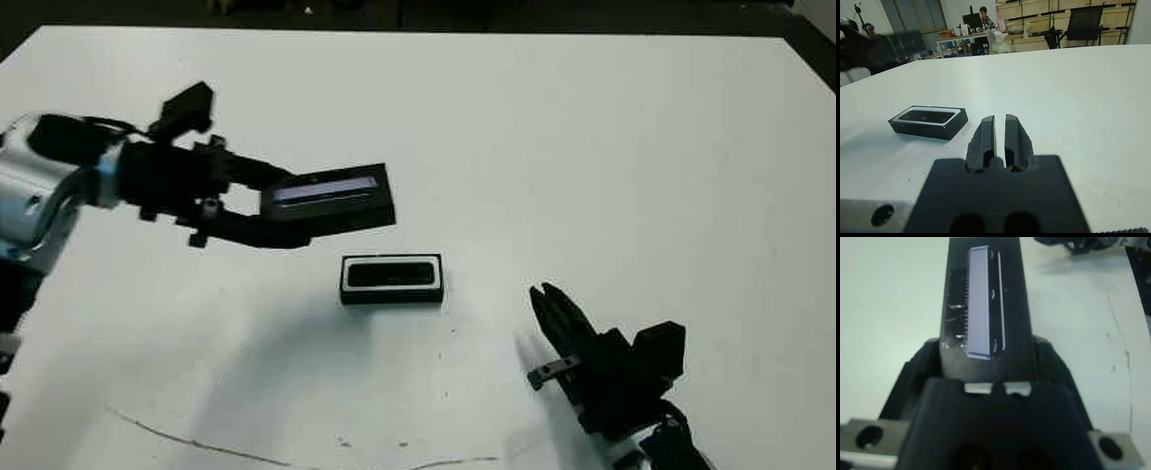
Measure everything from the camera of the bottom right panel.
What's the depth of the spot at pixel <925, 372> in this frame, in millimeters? 77 millimeters.
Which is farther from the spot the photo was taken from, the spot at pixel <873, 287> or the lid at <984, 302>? The spot at pixel <873, 287>.
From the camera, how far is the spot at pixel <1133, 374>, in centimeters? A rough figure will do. 22 centimeters.
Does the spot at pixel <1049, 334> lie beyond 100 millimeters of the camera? Yes.
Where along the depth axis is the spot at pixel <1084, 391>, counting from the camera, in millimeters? 208 millimeters.
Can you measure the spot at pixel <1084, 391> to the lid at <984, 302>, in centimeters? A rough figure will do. 18 centimeters.
